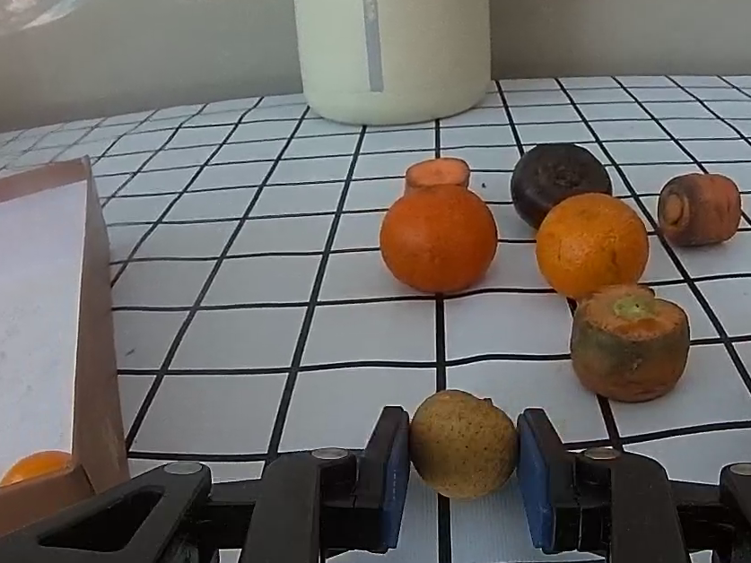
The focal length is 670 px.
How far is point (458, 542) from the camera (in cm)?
14.6
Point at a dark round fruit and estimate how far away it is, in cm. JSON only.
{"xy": [552, 173], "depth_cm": 27.3}
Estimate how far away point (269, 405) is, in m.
0.191
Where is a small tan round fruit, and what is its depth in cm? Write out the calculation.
Location: (462, 436)
Opposite edges: (463, 392), (463, 498)
Size in the image = 498 - 392 = 106 px
Actual size ~ 2.4 cm
Distance = focal length * actual size / size in the image = 670 * 2.4 / 106 = 15.2 cm
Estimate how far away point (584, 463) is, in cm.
10.4
